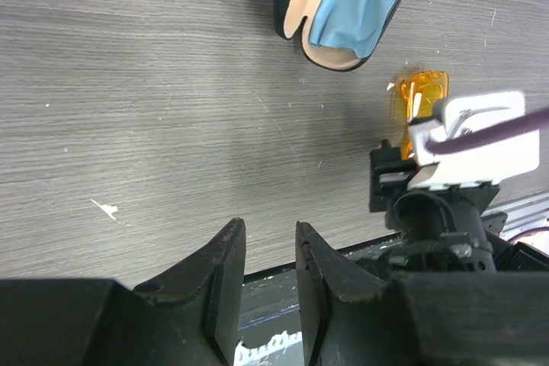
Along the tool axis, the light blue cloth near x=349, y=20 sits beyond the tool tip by 16.7 cm.
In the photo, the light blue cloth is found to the right of the gripper.
